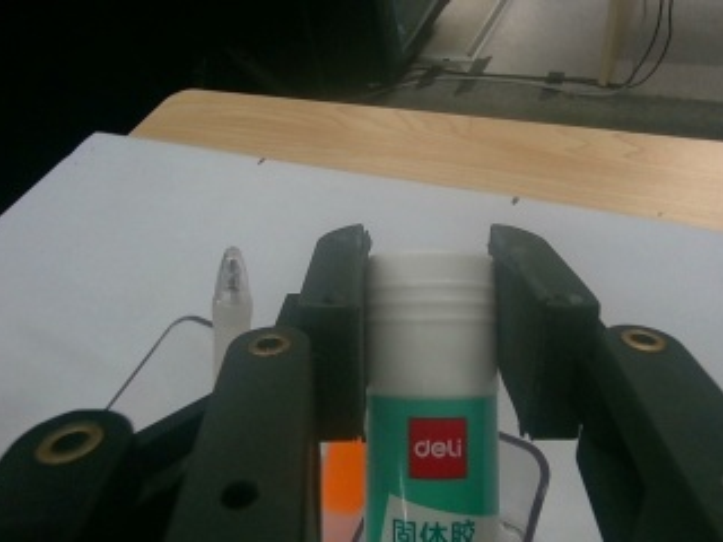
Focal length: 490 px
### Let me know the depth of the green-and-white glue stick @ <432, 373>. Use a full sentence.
Measured from the camera, the green-and-white glue stick @ <432, 373> is 87 mm away.

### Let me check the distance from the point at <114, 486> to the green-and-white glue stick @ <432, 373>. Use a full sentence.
The estimated distance from the green-and-white glue stick @ <432, 373> to the point at <114, 486> is 51 mm.

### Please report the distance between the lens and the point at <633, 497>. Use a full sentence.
The camera is separated from the point at <633, 497> by 60 mm.

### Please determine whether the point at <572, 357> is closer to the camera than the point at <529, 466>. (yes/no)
Yes.

